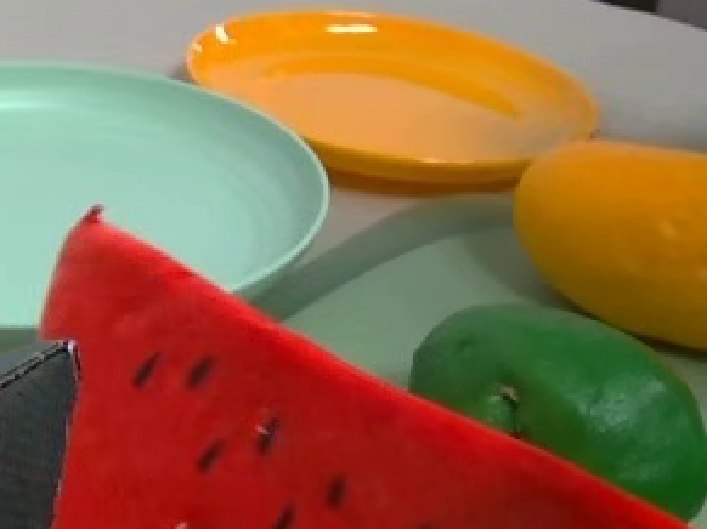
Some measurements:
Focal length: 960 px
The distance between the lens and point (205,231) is 12.9 inches.
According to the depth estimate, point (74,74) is 15.7 inches from the camera.
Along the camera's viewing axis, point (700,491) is 8.4 inches out.
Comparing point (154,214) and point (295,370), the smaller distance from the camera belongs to point (295,370).
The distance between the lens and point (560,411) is 8.1 inches.
